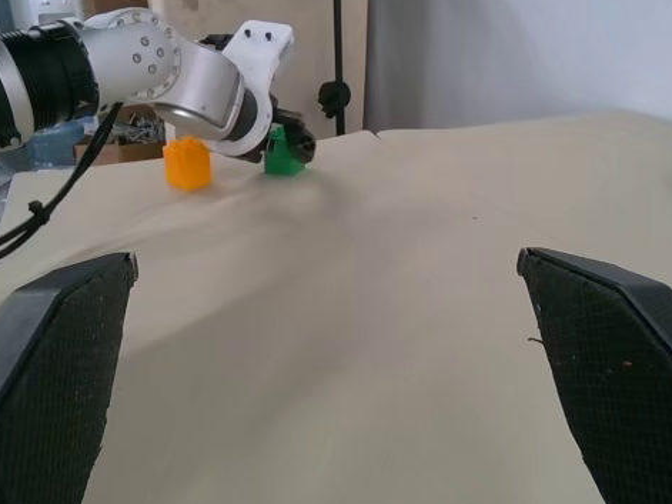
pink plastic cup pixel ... pink plastic cup not found
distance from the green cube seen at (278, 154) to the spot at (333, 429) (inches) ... 13.8
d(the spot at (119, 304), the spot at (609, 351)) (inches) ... 2.9
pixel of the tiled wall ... not in this picture
